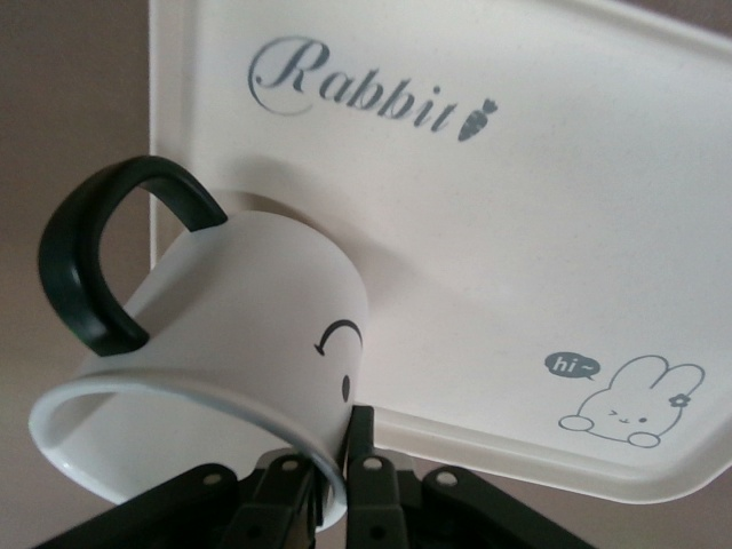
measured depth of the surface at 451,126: 6in
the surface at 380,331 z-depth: 8in
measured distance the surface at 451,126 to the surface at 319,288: 3in
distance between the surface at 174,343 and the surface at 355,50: 4in
